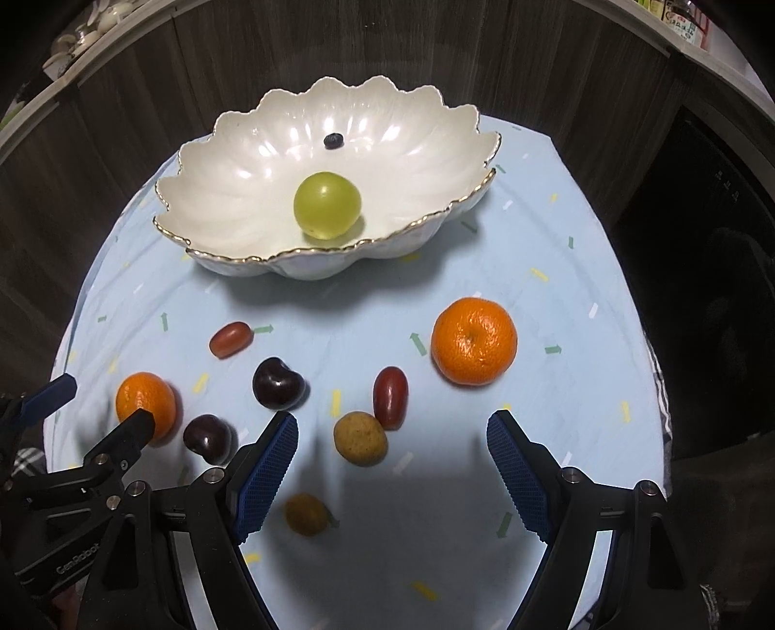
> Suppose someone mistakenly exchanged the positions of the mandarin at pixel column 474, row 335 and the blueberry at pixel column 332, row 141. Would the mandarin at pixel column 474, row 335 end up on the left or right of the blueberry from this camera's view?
left
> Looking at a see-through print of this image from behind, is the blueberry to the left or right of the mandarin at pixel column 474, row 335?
right
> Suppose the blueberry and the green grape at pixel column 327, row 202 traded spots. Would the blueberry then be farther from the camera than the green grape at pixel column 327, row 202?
no
